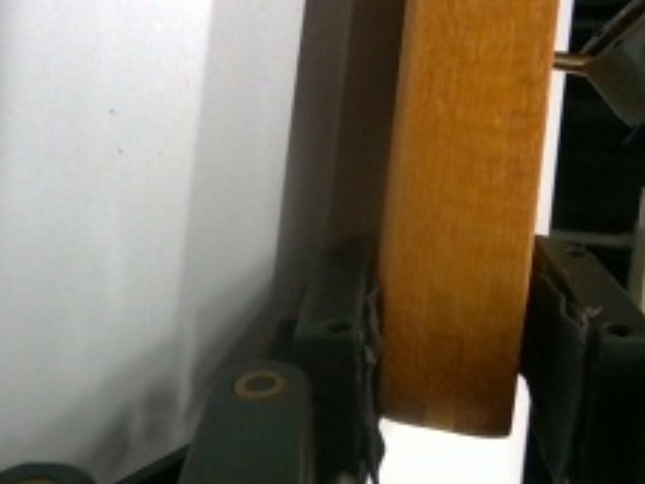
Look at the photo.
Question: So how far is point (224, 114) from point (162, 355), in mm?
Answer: The distance of point (224, 114) from point (162, 355) is about 32 mm.

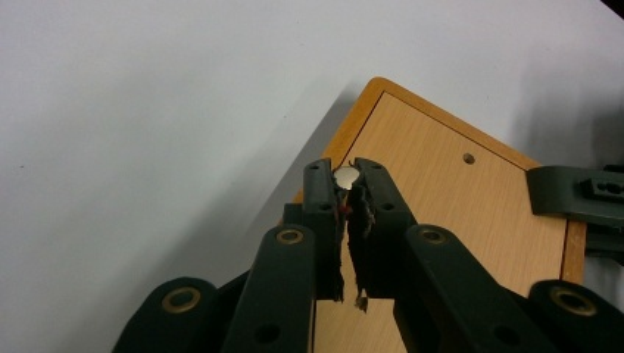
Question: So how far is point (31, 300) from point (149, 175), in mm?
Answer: The distance of point (31, 300) from point (149, 175) is about 54 mm.

